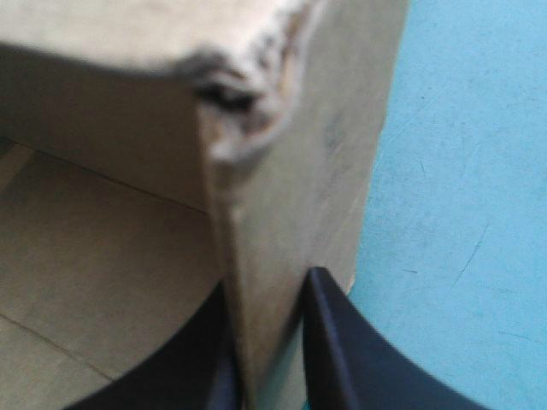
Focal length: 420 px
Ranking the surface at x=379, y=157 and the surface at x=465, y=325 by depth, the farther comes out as the surface at x=379, y=157.
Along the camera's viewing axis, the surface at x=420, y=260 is twenty-three centimetres out.
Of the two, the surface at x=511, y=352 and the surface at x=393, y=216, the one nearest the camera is the surface at x=511, y=352.
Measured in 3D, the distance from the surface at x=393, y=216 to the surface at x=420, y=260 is three centimetres.
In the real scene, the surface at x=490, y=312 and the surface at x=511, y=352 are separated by two centimetres, point to point.
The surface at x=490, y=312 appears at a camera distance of twenty-one centimetres.
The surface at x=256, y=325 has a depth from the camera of nine centimetres.
